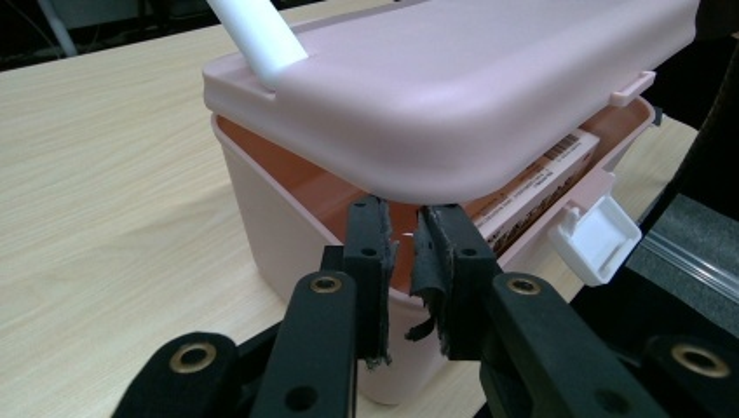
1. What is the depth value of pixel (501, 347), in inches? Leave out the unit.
2.8
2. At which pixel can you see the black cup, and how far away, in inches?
not in this picture
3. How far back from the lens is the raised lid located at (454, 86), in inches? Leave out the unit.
3.7
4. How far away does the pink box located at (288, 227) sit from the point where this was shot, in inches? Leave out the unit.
6.8
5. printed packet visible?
yes
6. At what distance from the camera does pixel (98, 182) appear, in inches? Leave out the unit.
12.9
